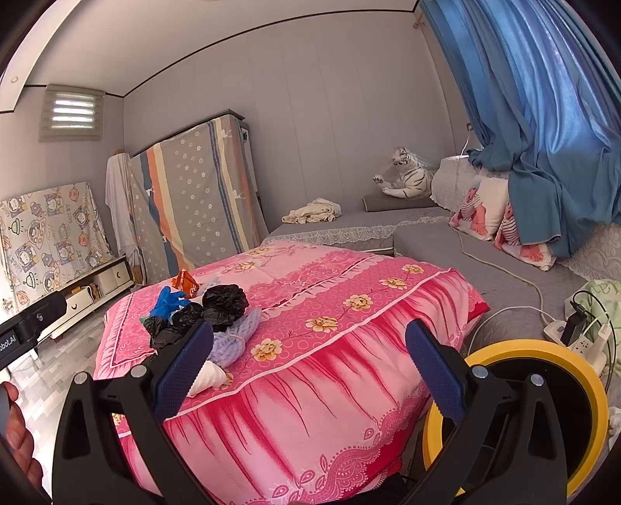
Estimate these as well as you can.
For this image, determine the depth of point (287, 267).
66 cm.
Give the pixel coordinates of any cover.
(330, 311)
